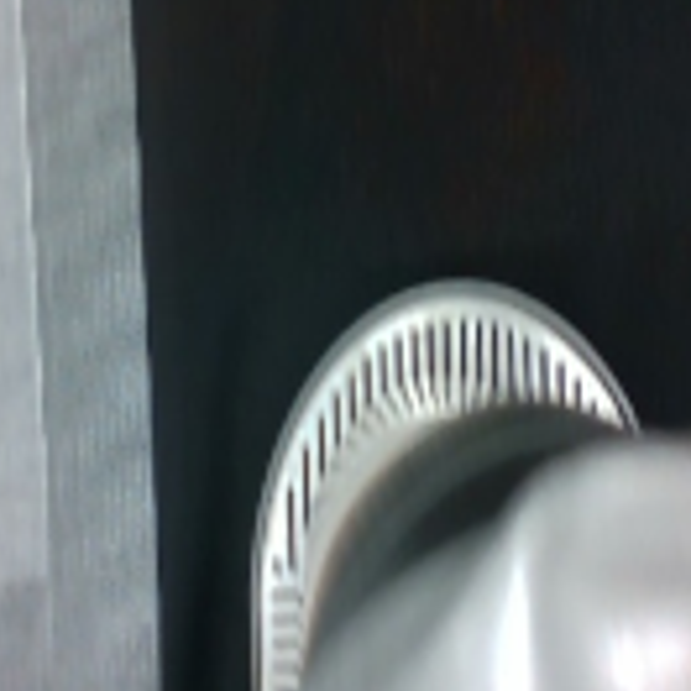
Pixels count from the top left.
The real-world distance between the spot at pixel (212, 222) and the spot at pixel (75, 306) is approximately 56 millimetres.
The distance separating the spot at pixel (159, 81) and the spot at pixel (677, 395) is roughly 208 millimetres.
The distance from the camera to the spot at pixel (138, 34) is 480 millimetres.
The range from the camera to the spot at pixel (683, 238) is 479 millimetres.
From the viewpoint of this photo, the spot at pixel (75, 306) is 483 millimetres away.
